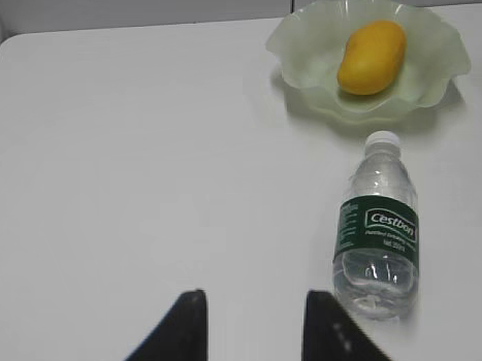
* **the bottle camera range:** 34.7cm.
* **the bottle offset left or right:** 8.8cm to the right.
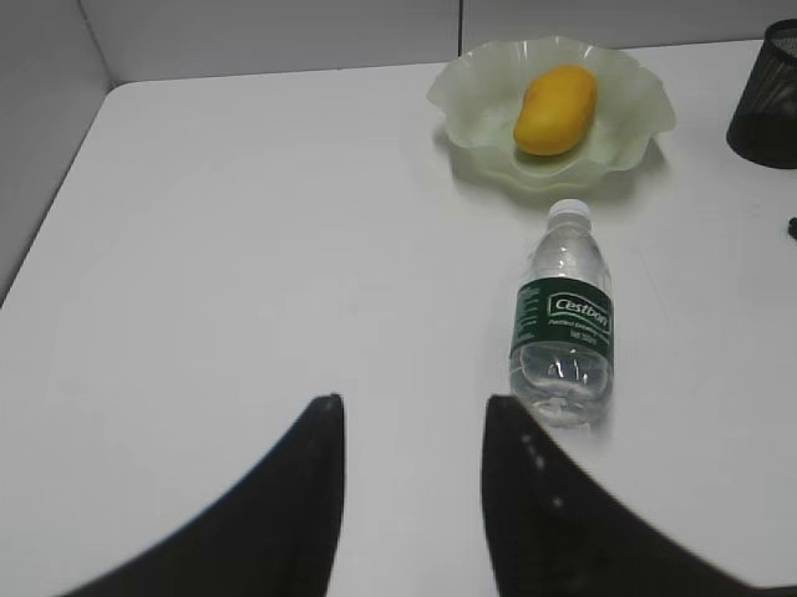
* **the bottle camera range:** 34.9cm.
* **the bottle offset left or right:** 9.0cm to the right.
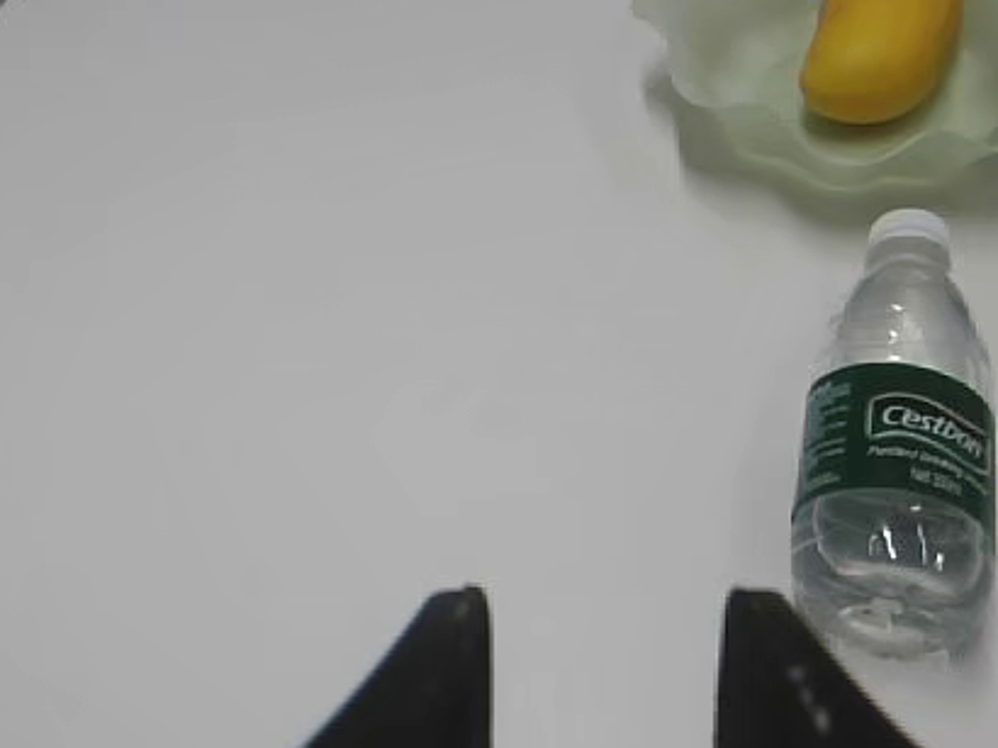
* **the bottle camera range:** 34.7cm.
* **the bottle offset left or right:** 8.9cm to the right.
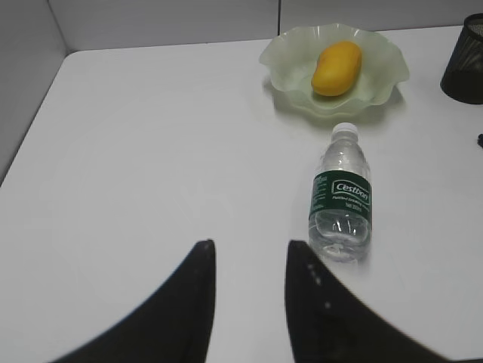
* **the bottle camera range:** 34.8cm.
* **the bottle offset left or right:** 8.9cm to the right.
